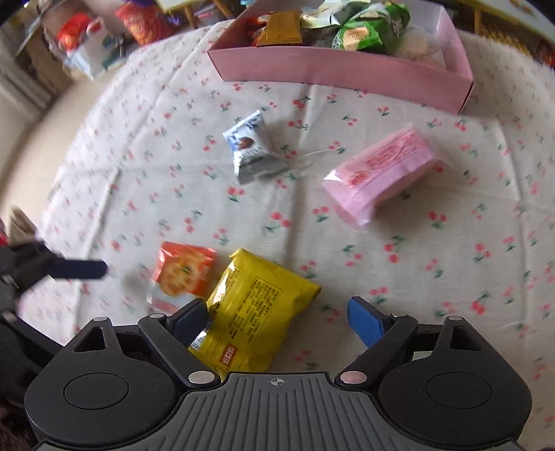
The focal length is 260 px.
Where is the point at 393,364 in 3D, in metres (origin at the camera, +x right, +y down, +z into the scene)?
(0.035, 0.038, 0.066)

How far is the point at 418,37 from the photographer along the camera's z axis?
7.37 inches

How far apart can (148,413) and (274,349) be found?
4.15 inches

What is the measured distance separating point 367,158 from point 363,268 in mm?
72

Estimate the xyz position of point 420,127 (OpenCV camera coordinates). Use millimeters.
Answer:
(120, -94, 181)

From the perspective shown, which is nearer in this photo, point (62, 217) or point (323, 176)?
point (323, 176)

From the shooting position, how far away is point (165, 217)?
20.5 centimetres

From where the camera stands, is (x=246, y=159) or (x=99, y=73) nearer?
(x=246, y=159)

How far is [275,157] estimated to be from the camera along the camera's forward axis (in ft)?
0.609

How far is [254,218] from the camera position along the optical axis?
0.184m

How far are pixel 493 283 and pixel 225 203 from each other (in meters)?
0.208

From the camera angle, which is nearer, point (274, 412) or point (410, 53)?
point (274, 412)

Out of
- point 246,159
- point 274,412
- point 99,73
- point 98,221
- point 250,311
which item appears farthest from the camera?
point 99,73

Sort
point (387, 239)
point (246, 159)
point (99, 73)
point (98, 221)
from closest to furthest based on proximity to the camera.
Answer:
point (387, 239)
point (246, 159)
point (98, 221)
point (99, 73)

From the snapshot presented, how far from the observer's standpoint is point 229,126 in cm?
21.9

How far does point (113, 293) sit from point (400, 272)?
23.3 centimetres

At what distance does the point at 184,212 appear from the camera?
7.93 inches

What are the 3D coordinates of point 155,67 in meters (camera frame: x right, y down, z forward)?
(-0.193, -0.270, 0.308)

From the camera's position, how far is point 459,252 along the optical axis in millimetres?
147

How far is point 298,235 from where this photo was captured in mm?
175

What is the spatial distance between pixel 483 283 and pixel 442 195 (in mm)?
71

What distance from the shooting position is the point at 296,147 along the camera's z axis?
19.7 cm

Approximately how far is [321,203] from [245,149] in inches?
2.77
